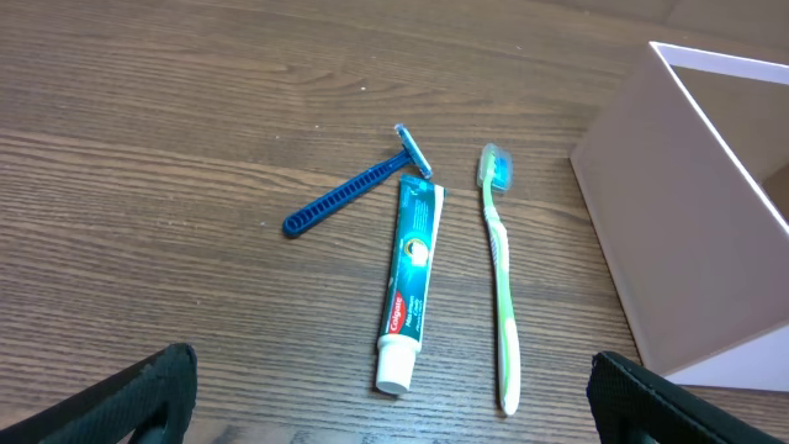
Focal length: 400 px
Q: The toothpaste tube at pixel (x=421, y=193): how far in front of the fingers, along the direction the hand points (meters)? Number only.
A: 0.178
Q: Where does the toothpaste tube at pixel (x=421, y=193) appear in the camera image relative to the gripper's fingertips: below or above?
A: above
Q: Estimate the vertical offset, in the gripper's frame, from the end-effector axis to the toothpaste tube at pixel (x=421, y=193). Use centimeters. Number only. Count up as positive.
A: -2.7
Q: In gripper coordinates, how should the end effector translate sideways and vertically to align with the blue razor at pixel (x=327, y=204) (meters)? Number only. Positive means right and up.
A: (-0.044, -0.028)
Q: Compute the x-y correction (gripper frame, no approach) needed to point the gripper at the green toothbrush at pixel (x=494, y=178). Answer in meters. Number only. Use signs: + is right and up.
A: (+0.073, -0.028)
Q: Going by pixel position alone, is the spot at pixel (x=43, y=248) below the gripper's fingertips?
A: no
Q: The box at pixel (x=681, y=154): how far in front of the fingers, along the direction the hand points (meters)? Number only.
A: 0.146
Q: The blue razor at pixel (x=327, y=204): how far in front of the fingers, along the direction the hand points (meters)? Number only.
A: 0.164
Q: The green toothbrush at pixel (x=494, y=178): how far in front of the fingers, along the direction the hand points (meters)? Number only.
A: 0.213
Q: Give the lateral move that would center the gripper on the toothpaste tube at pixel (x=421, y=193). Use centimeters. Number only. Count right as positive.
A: +1.6
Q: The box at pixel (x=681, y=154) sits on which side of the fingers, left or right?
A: right
